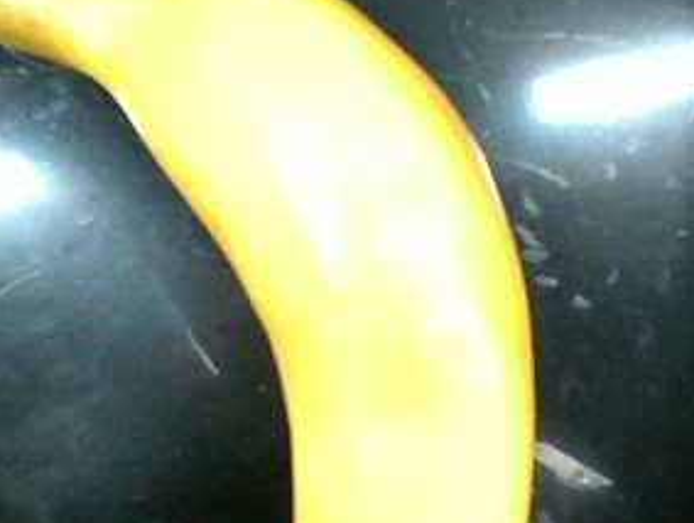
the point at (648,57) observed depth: 15.5 cm
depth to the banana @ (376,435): 11.9 cm
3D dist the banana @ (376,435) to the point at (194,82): 5.3 cm
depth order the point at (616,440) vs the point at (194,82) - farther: the point at (616,440)
